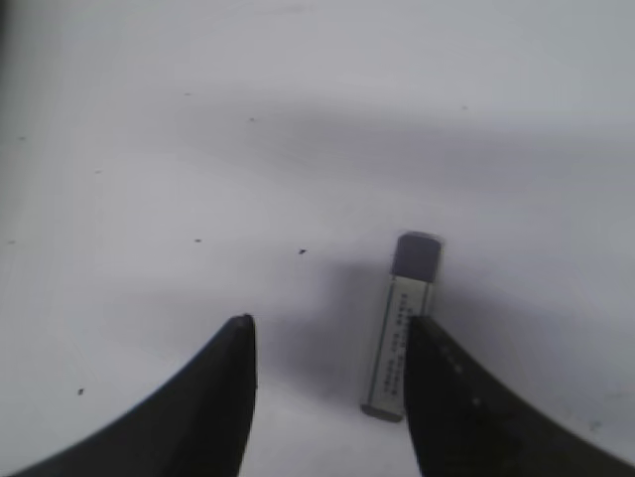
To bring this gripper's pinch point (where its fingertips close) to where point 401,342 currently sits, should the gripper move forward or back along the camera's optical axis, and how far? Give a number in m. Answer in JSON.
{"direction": "forward", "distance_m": 0.050}

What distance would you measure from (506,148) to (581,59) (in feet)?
0.14

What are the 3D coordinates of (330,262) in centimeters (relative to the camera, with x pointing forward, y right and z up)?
(18.5, 0.5, -1.6)

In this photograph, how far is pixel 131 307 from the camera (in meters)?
0.19

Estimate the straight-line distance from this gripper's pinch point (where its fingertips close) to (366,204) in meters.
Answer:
0.08

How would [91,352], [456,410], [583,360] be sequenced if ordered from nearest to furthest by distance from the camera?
[456,410] → [583,360] → [91,352]

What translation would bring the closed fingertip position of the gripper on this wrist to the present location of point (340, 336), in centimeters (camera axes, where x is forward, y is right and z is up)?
(6.1, 0.6, -0.8)

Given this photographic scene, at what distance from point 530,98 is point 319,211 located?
8.9cm

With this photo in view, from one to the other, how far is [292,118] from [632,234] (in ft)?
0.43

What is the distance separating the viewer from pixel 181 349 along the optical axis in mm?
188

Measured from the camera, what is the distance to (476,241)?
179mm

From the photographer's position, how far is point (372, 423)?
17.6 centimetres

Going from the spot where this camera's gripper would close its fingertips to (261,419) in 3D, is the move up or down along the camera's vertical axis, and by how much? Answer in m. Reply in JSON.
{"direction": "down", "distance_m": 0.039}

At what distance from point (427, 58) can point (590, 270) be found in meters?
0.10

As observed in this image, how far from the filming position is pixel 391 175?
0.609 ft

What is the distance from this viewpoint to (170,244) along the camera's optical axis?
0.19 m

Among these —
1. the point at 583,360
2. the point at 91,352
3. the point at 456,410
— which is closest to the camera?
the point at 456,410

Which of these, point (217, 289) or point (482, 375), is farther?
point (217, 289)

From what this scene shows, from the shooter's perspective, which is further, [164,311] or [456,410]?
[164,311]

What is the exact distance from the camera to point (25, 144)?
0.21 m

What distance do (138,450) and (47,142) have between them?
17.6 centimetres

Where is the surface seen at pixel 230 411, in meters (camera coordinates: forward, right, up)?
(0.095, -0.017, -0.037)

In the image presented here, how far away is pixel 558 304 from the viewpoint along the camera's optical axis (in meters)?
0.17

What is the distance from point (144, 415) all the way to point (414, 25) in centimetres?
16.9

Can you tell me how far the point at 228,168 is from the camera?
194mm

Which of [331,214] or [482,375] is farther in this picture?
[331,214]

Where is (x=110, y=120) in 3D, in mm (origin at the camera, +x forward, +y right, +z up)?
(202, -85, 41)
